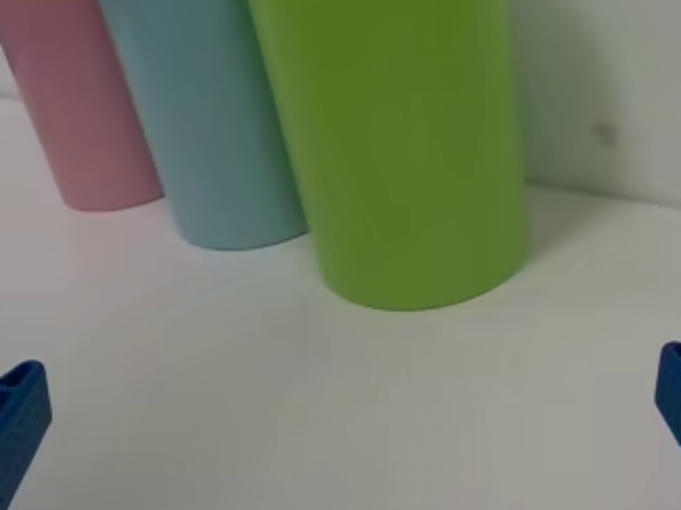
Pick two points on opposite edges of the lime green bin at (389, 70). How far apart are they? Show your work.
True size ≈ 14.5 cm
Edges: (281, 120), (514, 100)
Size in the image = √((514 - 281)² + (120 - 100)²) = 234 px
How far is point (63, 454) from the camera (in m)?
0.465
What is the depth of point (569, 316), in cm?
49.5
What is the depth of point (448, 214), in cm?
49.9
